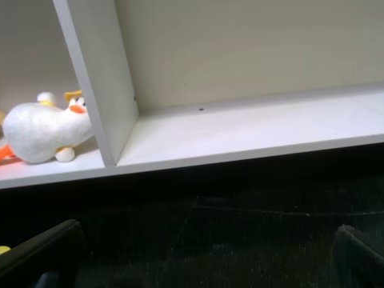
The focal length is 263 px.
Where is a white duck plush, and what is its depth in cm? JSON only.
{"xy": [42, 132], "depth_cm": 31.4}
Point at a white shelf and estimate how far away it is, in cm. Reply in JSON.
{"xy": [289, 120], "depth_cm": 37.7}
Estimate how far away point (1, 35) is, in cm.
39.6
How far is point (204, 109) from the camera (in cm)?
45.7
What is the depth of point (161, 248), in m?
0.311
